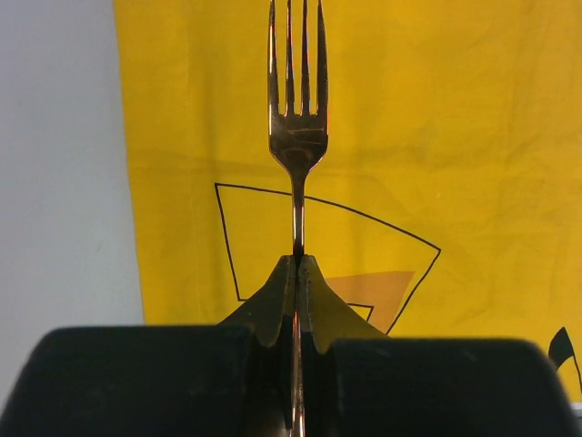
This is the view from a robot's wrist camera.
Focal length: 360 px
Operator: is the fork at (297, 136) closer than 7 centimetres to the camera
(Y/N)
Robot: N
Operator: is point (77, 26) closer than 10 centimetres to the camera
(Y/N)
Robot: N
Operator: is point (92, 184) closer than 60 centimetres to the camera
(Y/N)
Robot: Y
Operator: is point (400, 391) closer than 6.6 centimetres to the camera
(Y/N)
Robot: Y
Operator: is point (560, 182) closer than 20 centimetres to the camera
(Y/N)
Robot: N
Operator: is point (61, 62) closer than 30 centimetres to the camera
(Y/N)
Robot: Y
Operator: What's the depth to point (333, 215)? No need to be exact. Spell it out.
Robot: twenty-six centimetres
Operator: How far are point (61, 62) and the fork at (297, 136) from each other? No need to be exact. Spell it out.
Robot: nineteen centimetres
